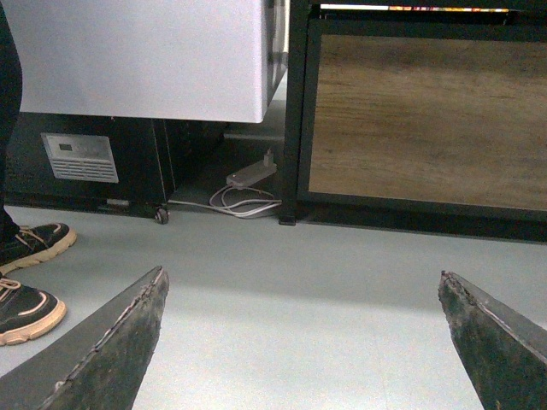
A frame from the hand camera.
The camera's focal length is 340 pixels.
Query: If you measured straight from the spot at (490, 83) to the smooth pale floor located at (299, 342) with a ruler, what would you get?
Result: Looks like 72.6 cm.
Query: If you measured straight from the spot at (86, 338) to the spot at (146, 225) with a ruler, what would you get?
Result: Looks like 102.1 cm.
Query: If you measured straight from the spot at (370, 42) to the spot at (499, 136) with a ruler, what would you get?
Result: Looks like 40.1 cm.
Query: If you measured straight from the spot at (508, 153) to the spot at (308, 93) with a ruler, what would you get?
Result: Looks like 53.0 cm.
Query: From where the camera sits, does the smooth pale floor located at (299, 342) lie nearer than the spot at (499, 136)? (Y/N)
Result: Y.
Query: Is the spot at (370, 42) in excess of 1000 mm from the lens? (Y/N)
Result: N.
